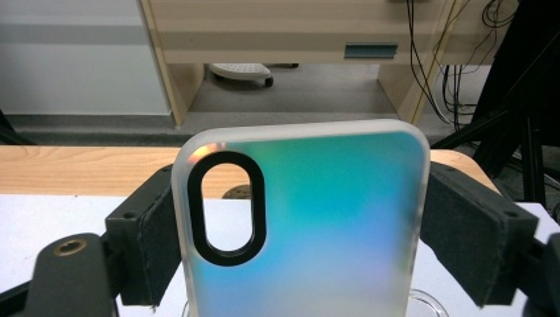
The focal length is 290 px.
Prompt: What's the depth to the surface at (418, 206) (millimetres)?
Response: Looks like 83 mm.

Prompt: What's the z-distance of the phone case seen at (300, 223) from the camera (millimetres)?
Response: 79 mm.

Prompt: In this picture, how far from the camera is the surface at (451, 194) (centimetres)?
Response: I'd estimate 8.0 cm.

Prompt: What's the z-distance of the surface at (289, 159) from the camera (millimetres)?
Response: 73 mm from the camera.

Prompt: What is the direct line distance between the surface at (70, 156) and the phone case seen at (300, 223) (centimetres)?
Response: Approximately 35.1 cm.

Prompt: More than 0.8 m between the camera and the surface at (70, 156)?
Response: nope

